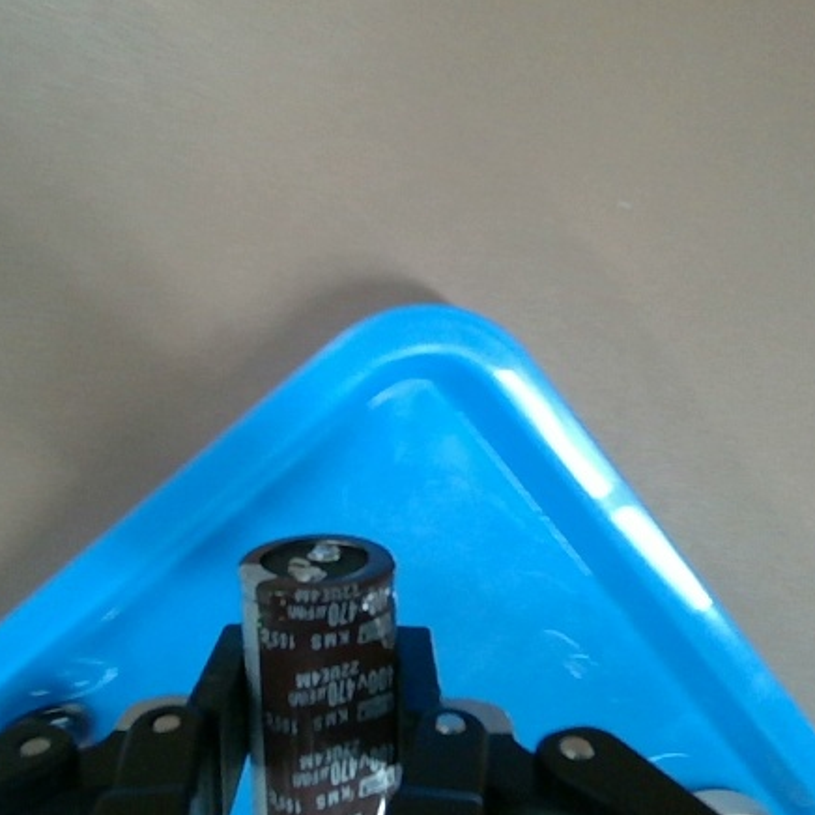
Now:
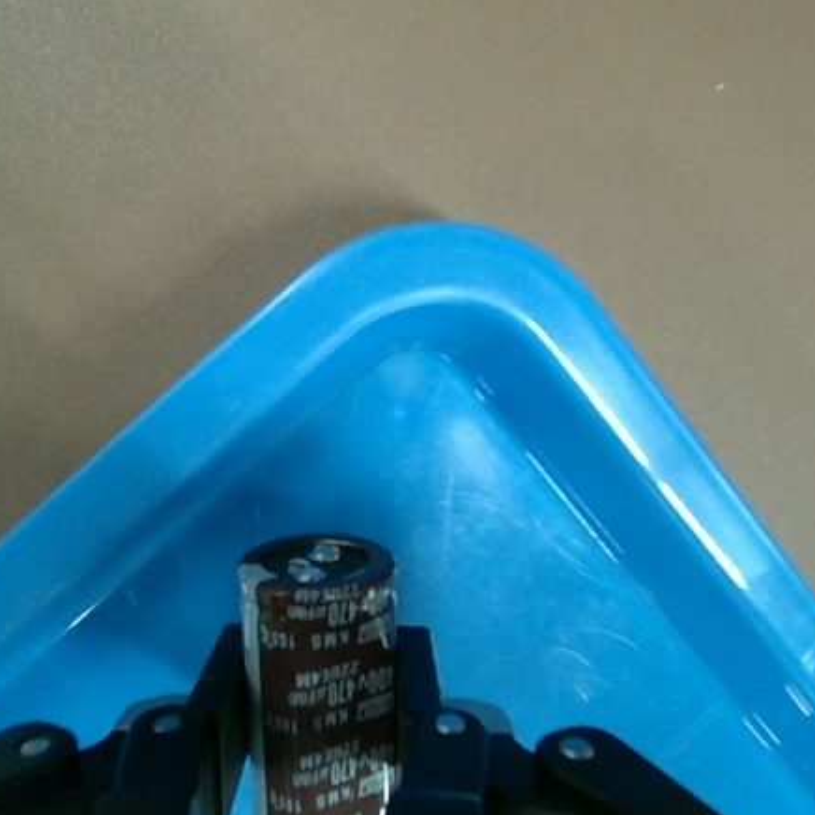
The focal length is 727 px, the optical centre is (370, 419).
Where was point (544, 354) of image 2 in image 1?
[498, 390]
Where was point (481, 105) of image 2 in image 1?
[459, 215]
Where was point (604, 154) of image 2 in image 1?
[547, 247]
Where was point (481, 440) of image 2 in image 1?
[466, 456]
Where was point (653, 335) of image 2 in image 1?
[586, 374]
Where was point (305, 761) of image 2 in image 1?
moved
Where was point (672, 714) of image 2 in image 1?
[608, 659]
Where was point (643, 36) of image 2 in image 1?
[573, 165]
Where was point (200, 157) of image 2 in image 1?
[263, 253]
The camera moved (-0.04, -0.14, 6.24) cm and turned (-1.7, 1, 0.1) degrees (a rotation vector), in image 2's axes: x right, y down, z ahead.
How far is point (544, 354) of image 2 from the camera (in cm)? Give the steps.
Same point in image 1: (498, 390)
Lens distortion: small
Without the rotation = (498, 390) rotated by (1.7, -1, -0.1) degrees = (485, 368)
Disparity in x = 485 - 544 = -59 px
Pixels from centre = 485 - 370 = 115 px
Depth = (focal length * move right - pixels from centre * move ahead) / disparity = (727 * (-0.04) - 115 * 6.24) / (-59) = (-29.08 - 717.6) / (-59) = -746.68 / (-59) = 12.7 cm
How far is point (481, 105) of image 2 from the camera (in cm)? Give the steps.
Same point in image 1: (459, 215)
Lens distortion: small
Without the rotation = (459, 215) rotated by (1.7, -1, -0.1) degrees = (446, 192)
Disparity in y = 192 - 105 = 87 px
Pixels from centre = 192 - 419 = -227 px
Depth = (focal length * move down - pixels from centre * move ahead) / disparity = (727 * (-0.14) - (-227) * 6.24) / 87 = (-101.78 - (-1416.48)) / 87 = 1314.7 / 87 = 15.1 cm
